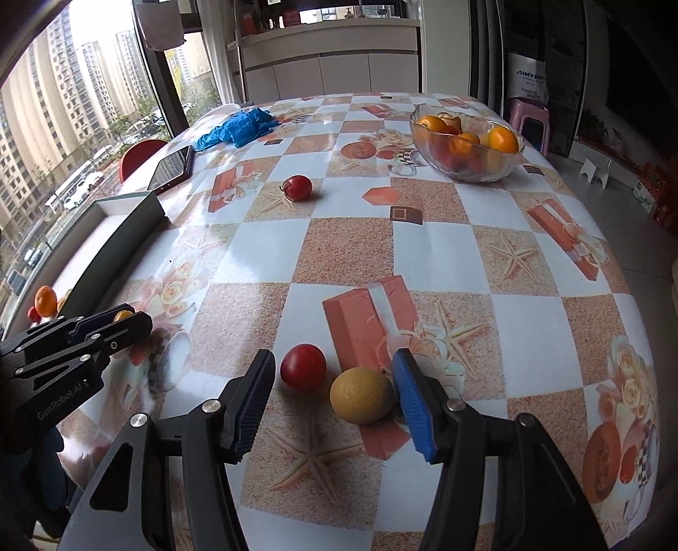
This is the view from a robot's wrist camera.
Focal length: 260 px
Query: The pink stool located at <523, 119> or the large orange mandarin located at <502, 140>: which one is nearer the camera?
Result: large orange mandarin
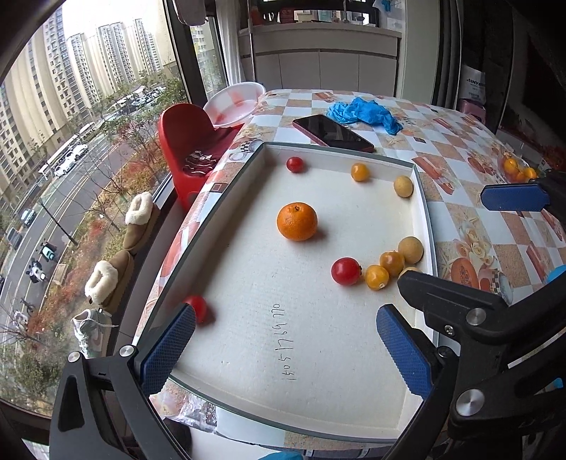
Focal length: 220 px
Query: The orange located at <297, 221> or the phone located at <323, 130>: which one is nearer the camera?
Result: orange
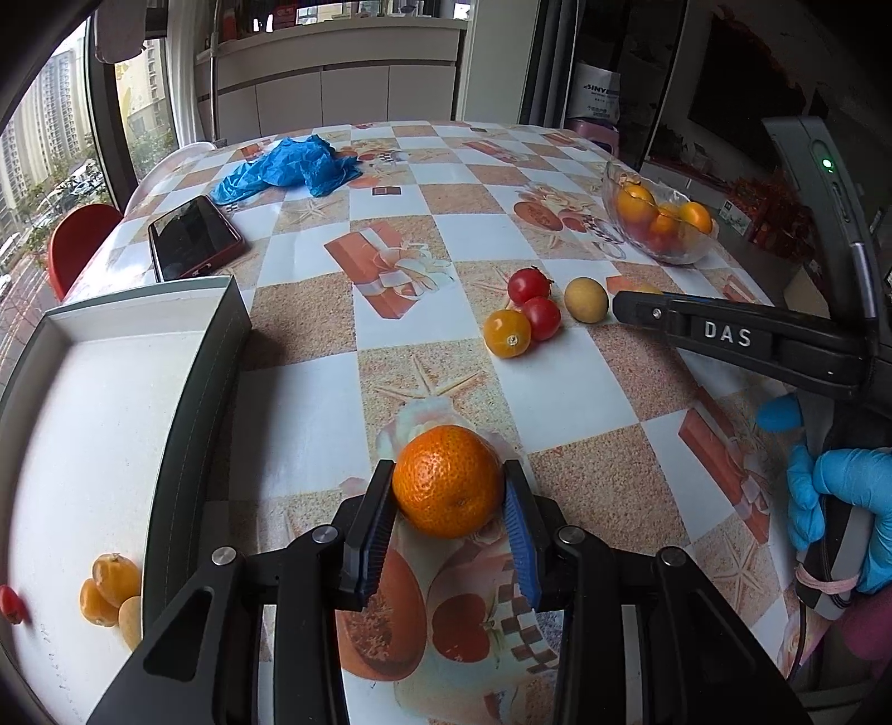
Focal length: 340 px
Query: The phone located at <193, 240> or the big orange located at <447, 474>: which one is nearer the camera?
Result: big orange
